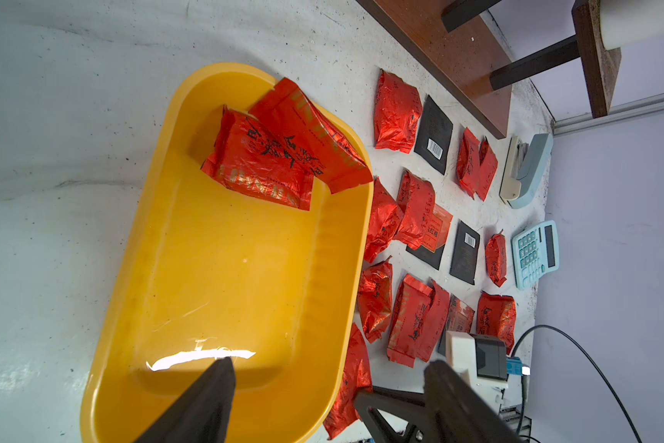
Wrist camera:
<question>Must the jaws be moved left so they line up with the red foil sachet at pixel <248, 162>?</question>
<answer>Yes.</answer>
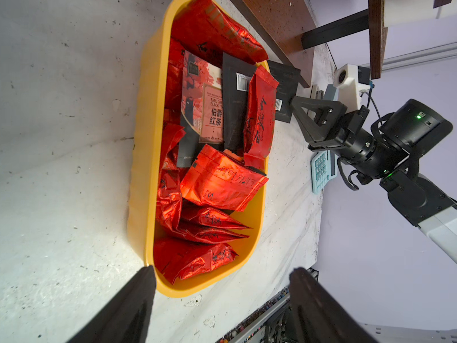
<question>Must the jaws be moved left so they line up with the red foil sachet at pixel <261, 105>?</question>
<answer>No.</answer>
